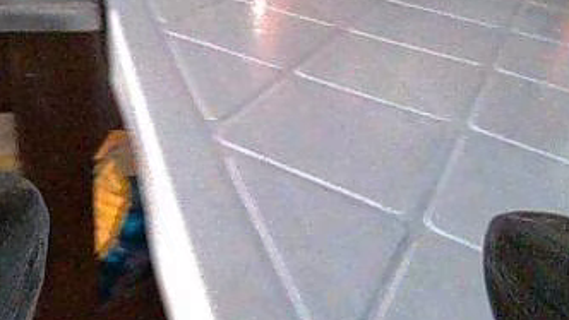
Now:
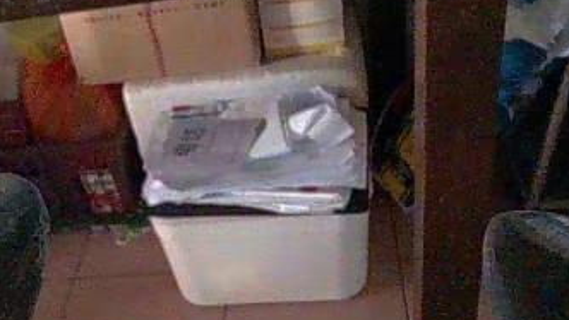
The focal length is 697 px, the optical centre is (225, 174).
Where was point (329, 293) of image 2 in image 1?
out of view
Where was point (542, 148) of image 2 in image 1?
hidden
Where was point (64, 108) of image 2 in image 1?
out of view
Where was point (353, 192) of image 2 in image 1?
hidden
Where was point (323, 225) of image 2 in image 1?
out of view
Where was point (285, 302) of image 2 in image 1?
out of view
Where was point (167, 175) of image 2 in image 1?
out of view
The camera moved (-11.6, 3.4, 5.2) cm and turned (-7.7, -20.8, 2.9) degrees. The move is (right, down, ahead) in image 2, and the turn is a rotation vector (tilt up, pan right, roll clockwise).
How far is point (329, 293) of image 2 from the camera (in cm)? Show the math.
Same point in image 1: out of view, so can't triangulate
Depth by eye ≈ 107.8 cm
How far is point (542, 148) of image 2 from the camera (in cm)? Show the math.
Same point in image 1: hidden, so can't triangulate
Depth by eye ≈ 104.3 cm
